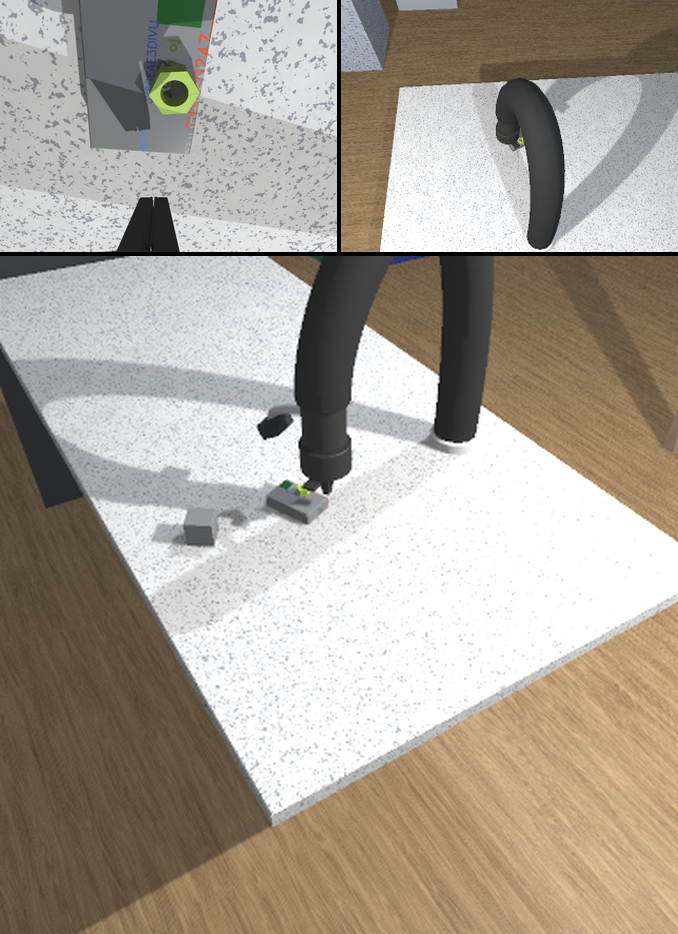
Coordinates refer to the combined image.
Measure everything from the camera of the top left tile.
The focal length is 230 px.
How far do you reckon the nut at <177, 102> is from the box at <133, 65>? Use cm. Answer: about 2.6 cm
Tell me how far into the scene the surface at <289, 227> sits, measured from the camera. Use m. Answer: about 0.195 m
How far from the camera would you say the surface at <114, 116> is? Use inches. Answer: about 4.5 in
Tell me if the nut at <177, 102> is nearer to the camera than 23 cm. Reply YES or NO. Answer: YES
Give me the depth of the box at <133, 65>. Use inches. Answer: about 4.0 in
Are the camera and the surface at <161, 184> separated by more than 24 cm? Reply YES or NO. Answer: NO
